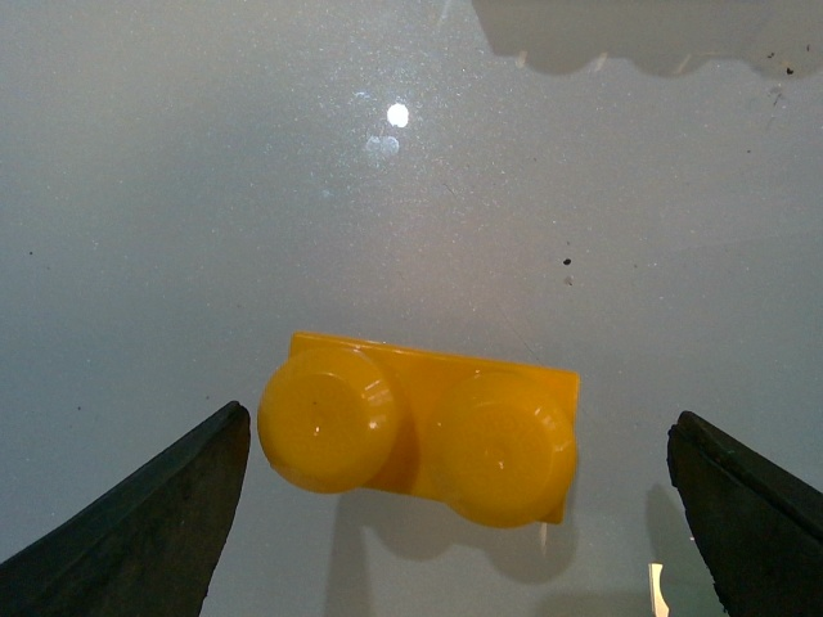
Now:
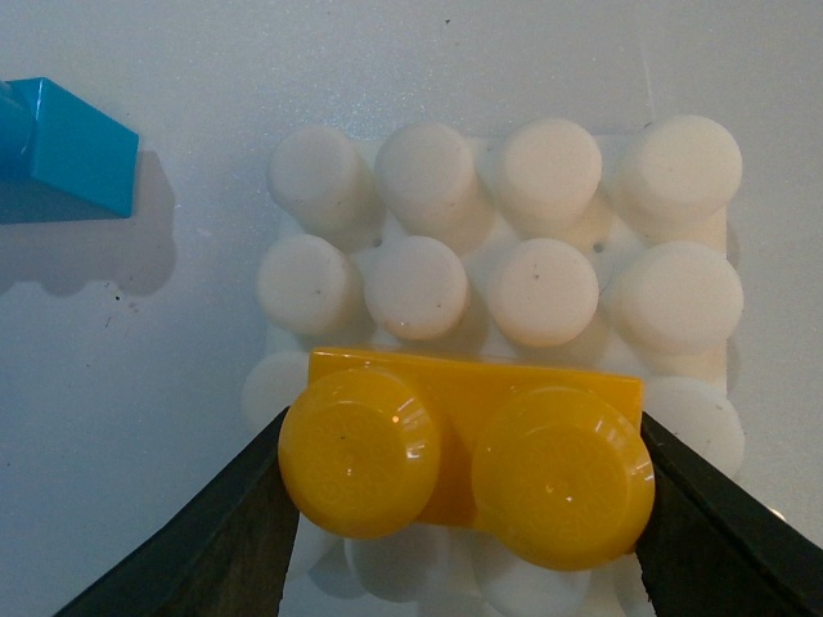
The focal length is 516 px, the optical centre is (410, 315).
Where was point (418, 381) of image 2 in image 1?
moved
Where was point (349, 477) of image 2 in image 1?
moved
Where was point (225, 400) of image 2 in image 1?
out of view
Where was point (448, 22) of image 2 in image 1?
out of view
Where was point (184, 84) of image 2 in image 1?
out of view
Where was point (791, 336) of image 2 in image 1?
out of view
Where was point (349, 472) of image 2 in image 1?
moved
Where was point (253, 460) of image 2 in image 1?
on the gripper
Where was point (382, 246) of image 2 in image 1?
out of view
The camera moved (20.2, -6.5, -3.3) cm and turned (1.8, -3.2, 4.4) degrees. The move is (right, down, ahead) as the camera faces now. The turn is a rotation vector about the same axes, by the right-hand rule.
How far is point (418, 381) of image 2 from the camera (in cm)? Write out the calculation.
Same point in image 1: it moved, so can't triangulate
Estimated depth ≈ 8.9 cm
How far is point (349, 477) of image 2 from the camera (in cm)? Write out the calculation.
Same point in image 1: it moved, so can't triangulate
Estimated depth ≈ 7.5 cm
